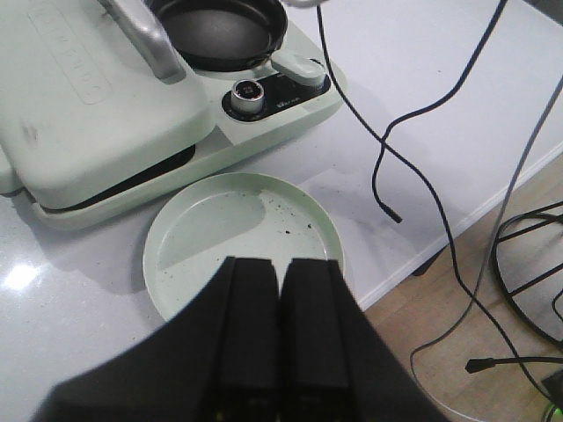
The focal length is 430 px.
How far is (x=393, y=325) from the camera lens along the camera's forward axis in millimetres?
1206

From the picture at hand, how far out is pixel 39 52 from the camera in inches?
15.01

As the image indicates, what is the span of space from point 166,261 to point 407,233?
0.25 m

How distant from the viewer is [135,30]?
35.4 centimetres

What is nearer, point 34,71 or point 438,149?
point 34,71

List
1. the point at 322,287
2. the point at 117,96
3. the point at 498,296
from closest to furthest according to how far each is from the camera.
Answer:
the point at 322,287, the point at 117,96, the point at 498,296

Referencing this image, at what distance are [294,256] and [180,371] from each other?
1.173 feet

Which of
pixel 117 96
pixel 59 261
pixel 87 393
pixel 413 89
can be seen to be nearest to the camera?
pixel 87 393

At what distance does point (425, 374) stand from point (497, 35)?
33.59 inches

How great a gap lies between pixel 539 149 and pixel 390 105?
203 mm

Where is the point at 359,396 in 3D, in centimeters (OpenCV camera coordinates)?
(1.2, 3.2, 6.7)

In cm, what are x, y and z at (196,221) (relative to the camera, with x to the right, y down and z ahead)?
(-8.5, 2.9, 42.7)

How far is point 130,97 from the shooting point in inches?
14.25

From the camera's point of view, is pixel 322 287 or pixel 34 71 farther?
pixel 34 71

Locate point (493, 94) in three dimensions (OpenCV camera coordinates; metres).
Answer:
(0.301, -0.138, 0.621)

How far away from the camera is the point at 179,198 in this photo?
422 millimetres

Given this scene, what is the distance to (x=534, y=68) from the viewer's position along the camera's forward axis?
67.4cm

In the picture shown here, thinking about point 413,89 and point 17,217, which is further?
point 413,89

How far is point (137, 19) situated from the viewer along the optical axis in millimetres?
355

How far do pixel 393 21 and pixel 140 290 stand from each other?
0.56 metres

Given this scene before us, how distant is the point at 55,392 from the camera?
0.06 meters

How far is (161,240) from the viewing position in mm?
406

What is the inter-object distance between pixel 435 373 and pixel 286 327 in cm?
122.1
